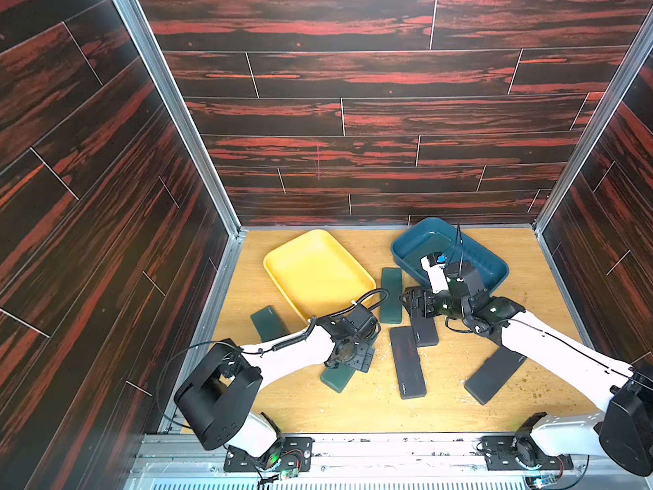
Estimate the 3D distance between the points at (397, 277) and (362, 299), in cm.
34.5
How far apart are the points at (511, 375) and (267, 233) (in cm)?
94.7
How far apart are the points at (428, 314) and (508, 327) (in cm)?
19.9
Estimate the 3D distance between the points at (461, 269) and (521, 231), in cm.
74.6
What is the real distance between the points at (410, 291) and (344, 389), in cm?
34.4
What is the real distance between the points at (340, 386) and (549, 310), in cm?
68.0
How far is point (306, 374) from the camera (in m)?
0.885
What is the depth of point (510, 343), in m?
0.556
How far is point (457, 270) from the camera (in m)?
0.604
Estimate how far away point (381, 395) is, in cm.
84.3
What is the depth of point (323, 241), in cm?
110.8
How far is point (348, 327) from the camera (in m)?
0.696
